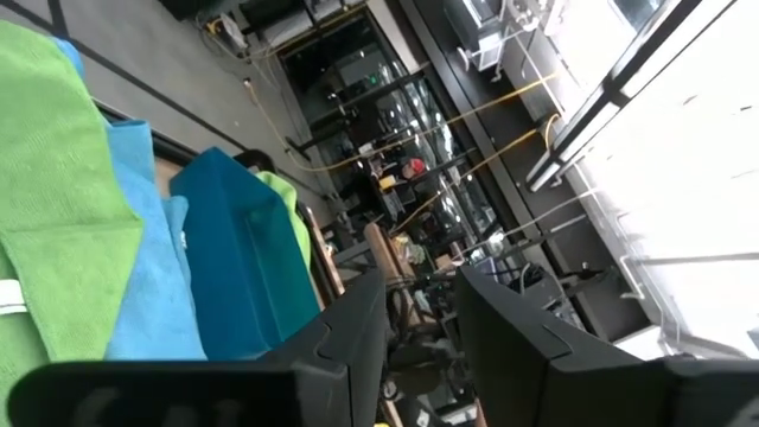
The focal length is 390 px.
In the camera frame (x right, y down, z forward), what are the coordinates of the white care label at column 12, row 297 if the origin is placed at the point where the gripper's fingertips meet? Use mm.
(-236, 30, 123)
